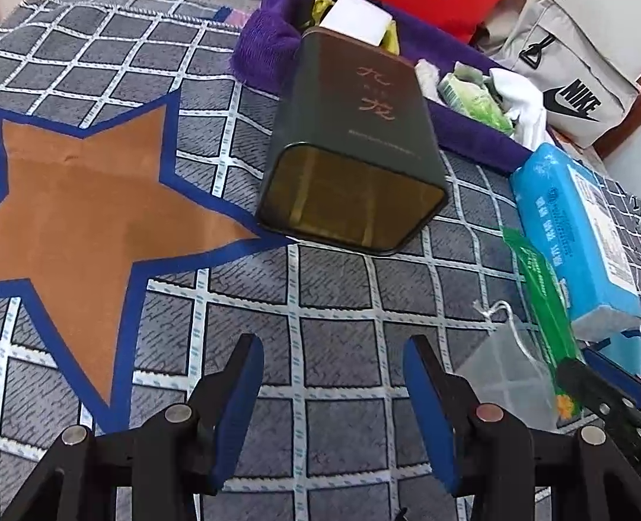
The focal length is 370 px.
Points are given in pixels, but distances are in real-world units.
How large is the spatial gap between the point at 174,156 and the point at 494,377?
0.717ft

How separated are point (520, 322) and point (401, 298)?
100 millimetres

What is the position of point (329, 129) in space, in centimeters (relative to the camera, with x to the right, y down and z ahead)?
(0.3, -5.3, 14.2)

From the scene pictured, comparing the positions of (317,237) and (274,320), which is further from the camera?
(317,237)

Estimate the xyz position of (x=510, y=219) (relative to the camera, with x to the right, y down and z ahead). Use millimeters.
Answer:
(158, -33, 273)

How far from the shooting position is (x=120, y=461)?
0.214 ft

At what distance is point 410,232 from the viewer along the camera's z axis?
0.183m

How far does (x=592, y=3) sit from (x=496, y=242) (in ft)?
1.869

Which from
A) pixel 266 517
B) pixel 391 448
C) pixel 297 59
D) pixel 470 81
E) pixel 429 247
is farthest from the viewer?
pixel 470 81

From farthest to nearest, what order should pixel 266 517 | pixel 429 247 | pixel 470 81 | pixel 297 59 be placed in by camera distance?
pixel 470 81, pixel 429 247, pixel 297 59, pixel 266 517

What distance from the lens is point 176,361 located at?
133 millimetres

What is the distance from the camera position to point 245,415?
9.1 centimetres

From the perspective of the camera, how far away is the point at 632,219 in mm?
450

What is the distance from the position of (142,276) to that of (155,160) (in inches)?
2.63

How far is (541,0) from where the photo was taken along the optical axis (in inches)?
12.84

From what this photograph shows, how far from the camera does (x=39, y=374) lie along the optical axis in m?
0.107

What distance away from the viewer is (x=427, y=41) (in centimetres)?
36.8

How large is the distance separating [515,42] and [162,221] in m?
0.497

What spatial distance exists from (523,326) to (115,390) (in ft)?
0.785

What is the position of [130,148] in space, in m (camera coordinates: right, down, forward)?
(-0.102, -0.059, 0.170)

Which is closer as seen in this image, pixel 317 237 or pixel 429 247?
pixel 317 237

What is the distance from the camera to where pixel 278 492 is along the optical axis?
0.403 feet

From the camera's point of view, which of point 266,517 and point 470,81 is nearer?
point 266,517
